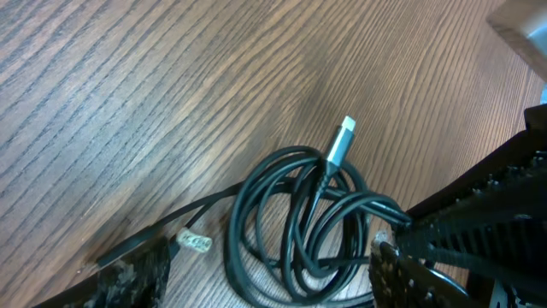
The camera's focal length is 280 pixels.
To be level with the small white tag, the gripper must still advance 75 mm.
Taken left-right from the claw, the small white tag is located 50 mm to the left.
